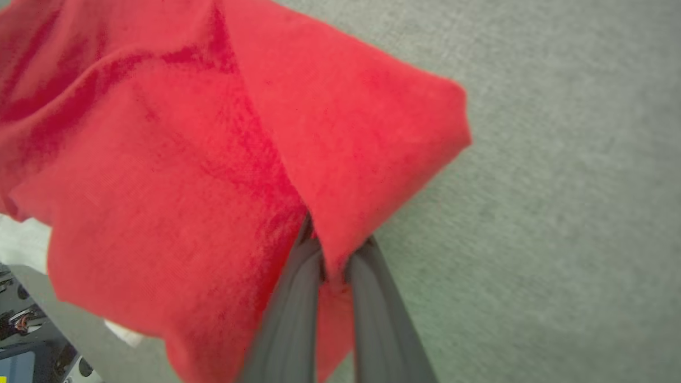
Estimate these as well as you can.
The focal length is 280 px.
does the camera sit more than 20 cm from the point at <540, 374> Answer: No
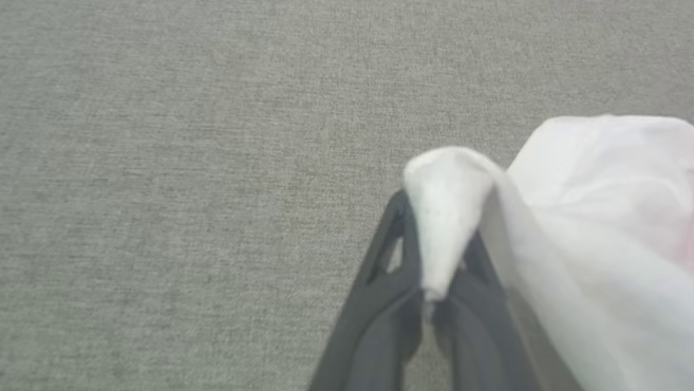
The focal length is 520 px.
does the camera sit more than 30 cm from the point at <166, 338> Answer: No
